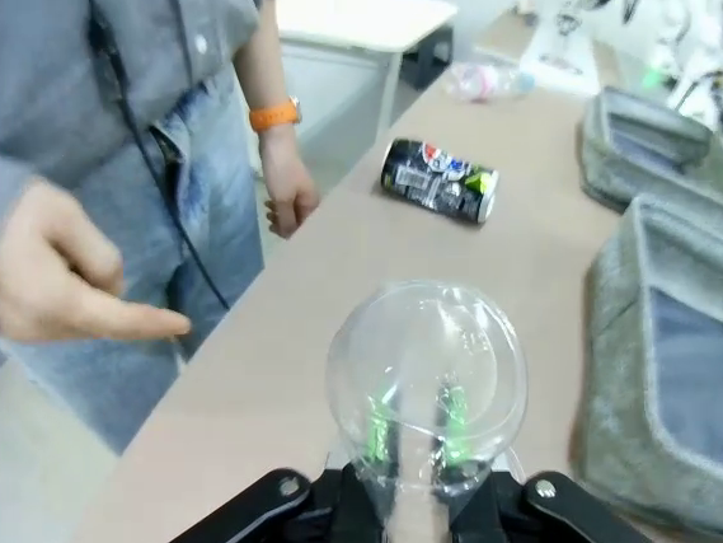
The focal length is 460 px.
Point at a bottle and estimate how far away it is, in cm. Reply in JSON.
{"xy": [470, 82], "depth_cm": 62.9}
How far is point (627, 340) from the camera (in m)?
0.286
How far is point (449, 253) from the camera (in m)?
0.408
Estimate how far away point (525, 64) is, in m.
1.429
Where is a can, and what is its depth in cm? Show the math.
Location: (447, 185)
Edges: (385, 158), (493, 202)
Size in the image = sqrt((493 - 385)**2 + (202 - 158)**2) = 117 px
Real size ~ 11.1 cm
Distance from the camera = focal length * real size / size in the image = 460 * 11.1 / 117 = 43.6 cm
